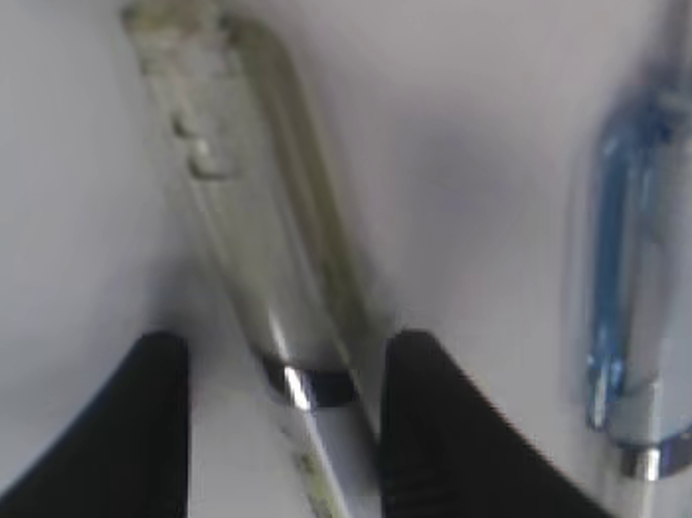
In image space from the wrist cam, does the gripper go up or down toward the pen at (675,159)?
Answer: Up from the camera's view.
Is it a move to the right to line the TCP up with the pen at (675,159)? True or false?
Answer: True.
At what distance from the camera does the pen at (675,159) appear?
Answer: 11.3 cm, roughly.
